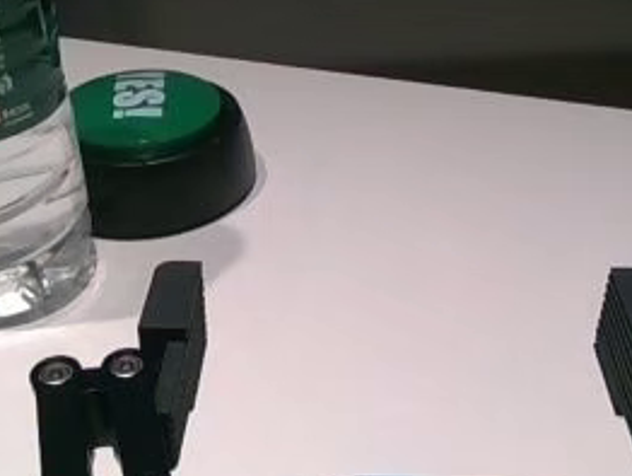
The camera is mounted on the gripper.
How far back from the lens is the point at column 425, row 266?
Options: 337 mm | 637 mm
337 mm
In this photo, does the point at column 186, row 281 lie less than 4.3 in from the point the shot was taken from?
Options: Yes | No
No
